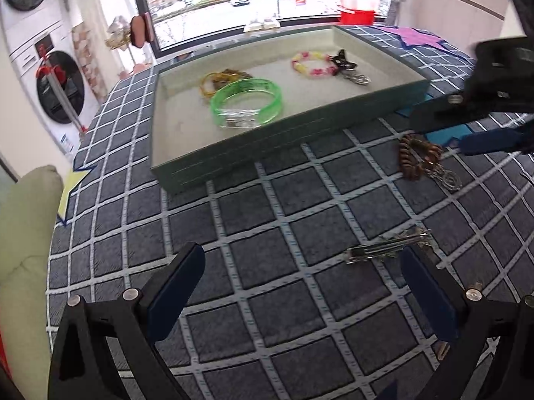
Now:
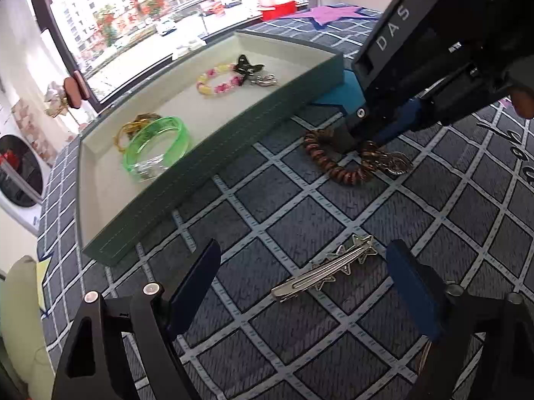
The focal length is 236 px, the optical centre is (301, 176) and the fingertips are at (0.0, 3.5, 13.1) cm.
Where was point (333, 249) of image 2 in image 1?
[398, 232]
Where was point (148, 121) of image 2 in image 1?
[238, 76]
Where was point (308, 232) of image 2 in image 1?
[380, 213]
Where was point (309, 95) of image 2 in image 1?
[395, 105]
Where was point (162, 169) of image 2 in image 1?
[252, 123]
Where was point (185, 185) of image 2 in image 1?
[273, 144]
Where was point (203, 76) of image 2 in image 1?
[298, 56]
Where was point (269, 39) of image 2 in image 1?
[364, 43]
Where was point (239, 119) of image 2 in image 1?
[335, 105]
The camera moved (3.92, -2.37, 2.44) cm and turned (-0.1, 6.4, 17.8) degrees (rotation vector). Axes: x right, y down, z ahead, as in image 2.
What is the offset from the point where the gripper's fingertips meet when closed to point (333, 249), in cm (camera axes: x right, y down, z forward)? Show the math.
Same point in image 1: (398, 232)
Lens distortion: too large to triangulate
Depth ≈ 13.1 cm
Right of the camera = (x − centre x) × depth / focal length = (333 − 301) × 13.1 / 236 = 1.8 cm
Down from the camera = (y − centre y) × depth / focal length = (249 − 176) × 13.1 / 236 = 4.1 cm
Offset = (right, down, depth) − fingertips = (1.8, 4.1, 13.1) − (0.0, 3.5, 13.1) = (1.8, 0.6, 0.0) cm
Between the fingers? yes
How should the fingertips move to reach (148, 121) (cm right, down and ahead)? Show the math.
Same point in image 1: (238, 76)
Lens distortion: too large to triangulate
Depth ≈ 22.6 cm
Right of the camera ≈ -17.9 cm
Down from the camera ≈ -6.5 cm
Offset = (right, down, depth) − fingertips = (-17.9, -6.5, 22.6) − (0.0, 3.5, 13.1) = (-17.9, -10.0, 9.5) cm
Between the fingers? no
